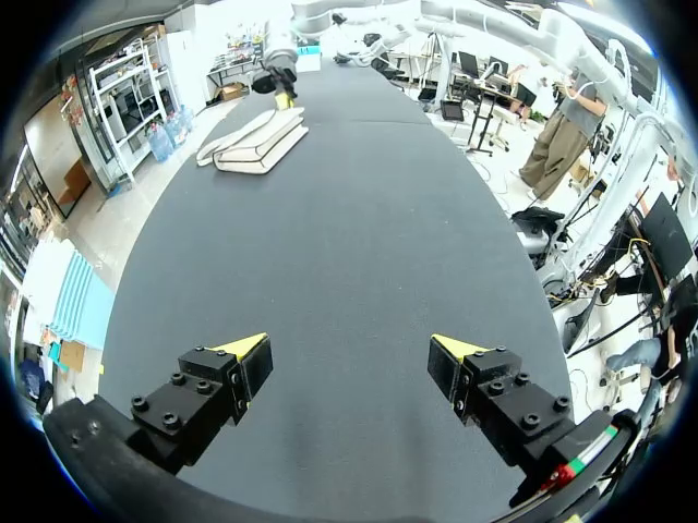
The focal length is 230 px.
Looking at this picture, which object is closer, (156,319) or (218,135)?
(156,319)

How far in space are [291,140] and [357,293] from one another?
1.249 ft

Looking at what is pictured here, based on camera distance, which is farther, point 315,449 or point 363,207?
point 363,207

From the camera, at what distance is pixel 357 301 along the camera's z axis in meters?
0.25

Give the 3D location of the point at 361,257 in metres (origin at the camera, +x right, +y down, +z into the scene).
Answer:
(0.016, -0.003, 0.288)

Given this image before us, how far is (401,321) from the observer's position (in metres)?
0.24

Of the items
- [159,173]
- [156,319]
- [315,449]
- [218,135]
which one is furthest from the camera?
[159,173]

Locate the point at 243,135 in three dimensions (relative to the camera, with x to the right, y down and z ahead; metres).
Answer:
(-0.217, -0.258, 0.393)

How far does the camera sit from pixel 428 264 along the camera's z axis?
0.922 ft

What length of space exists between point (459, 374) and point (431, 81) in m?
5.14

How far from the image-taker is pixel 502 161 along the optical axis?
6.236 ft

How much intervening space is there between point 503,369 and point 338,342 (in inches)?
7.21

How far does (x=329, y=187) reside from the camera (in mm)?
368

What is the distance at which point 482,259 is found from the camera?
0.932ft

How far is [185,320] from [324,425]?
208mm

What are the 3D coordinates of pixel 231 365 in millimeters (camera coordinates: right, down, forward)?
(-43, 39, 71)

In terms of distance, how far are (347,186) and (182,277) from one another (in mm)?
295

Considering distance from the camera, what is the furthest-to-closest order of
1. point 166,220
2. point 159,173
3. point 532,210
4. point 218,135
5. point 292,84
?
point 159,173, point 532,210, point 218,135, point 292,84, point 166,220

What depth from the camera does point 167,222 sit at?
1.105 ft

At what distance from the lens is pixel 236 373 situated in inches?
2.86

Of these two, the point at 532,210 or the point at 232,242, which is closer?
the point at 232,242

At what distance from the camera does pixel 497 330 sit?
0.740 feet

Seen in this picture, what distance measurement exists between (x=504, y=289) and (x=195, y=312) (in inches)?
15.85
